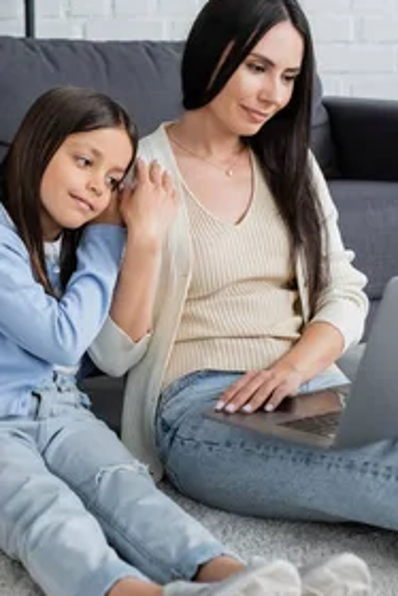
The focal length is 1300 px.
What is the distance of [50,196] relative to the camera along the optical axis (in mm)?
1637

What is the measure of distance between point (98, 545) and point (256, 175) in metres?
0.63

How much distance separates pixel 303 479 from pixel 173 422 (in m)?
0.19

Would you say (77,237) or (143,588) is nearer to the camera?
(143,588)

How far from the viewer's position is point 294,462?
5.13ft

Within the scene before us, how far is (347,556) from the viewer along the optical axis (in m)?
1.22

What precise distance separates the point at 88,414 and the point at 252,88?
476 mm

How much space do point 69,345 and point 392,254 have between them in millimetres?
1050

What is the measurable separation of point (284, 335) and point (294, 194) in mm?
192

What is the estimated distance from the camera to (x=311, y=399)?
1.63 metres

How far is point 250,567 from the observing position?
116cm

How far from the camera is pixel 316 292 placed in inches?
69.2

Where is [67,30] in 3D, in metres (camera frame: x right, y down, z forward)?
(-0.38, -0.77, 3.70)

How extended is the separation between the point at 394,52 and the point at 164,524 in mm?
2391

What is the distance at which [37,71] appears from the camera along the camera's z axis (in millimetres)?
2507

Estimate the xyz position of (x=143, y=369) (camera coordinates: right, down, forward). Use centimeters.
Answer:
(-7, 9, 169)

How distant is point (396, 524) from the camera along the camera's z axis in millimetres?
1517

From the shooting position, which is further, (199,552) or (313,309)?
(313,309)

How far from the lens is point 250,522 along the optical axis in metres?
1.69

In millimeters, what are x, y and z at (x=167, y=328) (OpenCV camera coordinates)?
(-41, 39, 1664)

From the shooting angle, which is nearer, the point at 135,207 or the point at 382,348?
the point at 382,348
